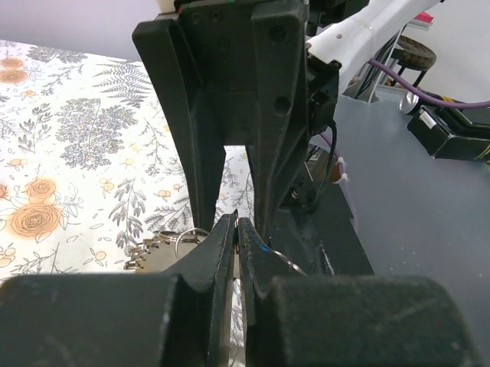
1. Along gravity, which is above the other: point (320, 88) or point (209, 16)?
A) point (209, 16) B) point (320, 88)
A
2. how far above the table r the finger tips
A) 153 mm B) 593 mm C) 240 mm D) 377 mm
A
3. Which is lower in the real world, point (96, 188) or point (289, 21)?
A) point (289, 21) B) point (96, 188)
B
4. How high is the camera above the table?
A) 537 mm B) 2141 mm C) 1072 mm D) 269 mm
D
